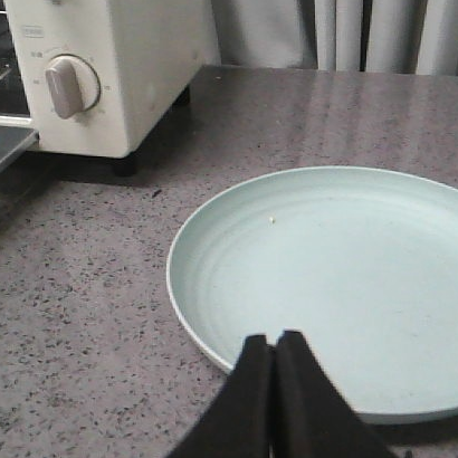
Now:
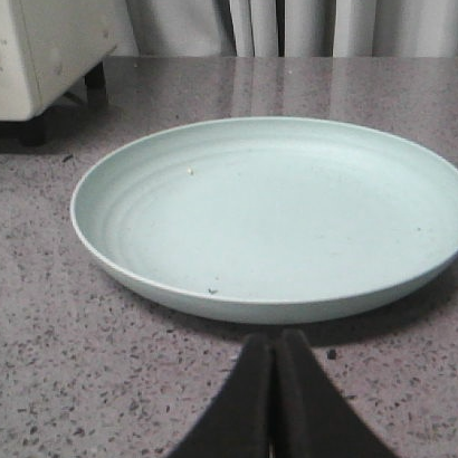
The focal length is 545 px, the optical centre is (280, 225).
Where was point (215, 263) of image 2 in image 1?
hidden
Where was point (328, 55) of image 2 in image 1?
[412, 71]
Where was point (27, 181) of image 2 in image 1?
[120, 219]
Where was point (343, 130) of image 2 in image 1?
[426, 186]
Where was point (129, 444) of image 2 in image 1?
out of view
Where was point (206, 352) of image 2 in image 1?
hidden
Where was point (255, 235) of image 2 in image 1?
[334, 303]
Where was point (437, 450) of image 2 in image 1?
out of view
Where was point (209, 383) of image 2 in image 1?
out of view
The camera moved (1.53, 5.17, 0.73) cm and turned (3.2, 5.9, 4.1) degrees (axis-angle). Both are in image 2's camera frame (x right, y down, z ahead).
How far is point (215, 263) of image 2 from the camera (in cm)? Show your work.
In image 1: hidden, so can't triangulate
Depth by eye ≈ 26.1 cm
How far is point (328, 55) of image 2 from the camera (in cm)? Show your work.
In image 1: (412, 71)
Lens distortion: small
With the camera's turn undone = (412, 71) rotated by (-3.2, -5.9, -4.1) degrees = (343, 99)
Disparity in y = 99 - 55 = 44 px
Pixels from centre = 99 - 225 = -126 px
Depth = (focal length * move down - pixels from centre * move ahead) / disparity = (545 * 5.17 - (-126) * 0.73) / 44 = (2817.65 - (-91.98)) / 44 = 2909.63 / 44 = 66.1 cm
